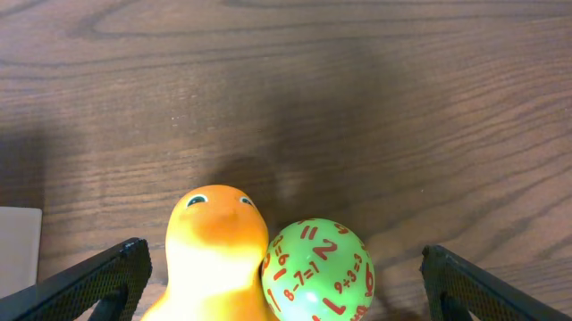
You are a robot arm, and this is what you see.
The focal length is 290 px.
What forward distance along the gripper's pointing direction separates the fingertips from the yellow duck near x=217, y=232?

5.1 cm.

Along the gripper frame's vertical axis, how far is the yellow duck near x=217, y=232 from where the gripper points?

2.8 cm down.

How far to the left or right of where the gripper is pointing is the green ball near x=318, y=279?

1.7 cm to the right.

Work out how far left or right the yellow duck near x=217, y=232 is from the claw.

3.5 cm to the left.

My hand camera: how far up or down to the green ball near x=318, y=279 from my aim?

4.3 cm down.

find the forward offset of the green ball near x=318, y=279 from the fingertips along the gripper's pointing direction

3.5 cm.

